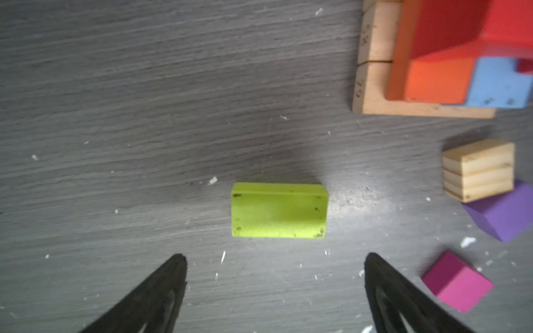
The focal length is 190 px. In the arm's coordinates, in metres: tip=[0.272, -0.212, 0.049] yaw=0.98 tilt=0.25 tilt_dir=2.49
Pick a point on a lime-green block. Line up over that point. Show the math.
Lime-green block: pixel (279, 210)
Where the gripper would land: (269, 235)
Error right in the image ~ 0.007 m
Error up in the image ~ 0.015 m
Image right, in the arm's axes = (cos(yaw), sin(yaw)) = (cos(0.98), sin(0.98)) = (0.557, 0.830)
Image up, in the arm's axes = (-sin(yaw), cos(yaw)) = (-0.830, 0.557)
Move = error right * image right + error up * image up = 0.007 * (0.557, 0.830) + 0.015 * (-0.830, 0.557) = (-0.009, 0.014) m
Target = tip + move = (0.272, -0.212) + (-0.009, 0.014) = (0.263, -0.198) m
Distance to move = sqrt((-0.009)**2 + 0.014**2) = 0.017 m
Lined up to begin with (within 0.02 m)? 0.017 < 0.02, so yes
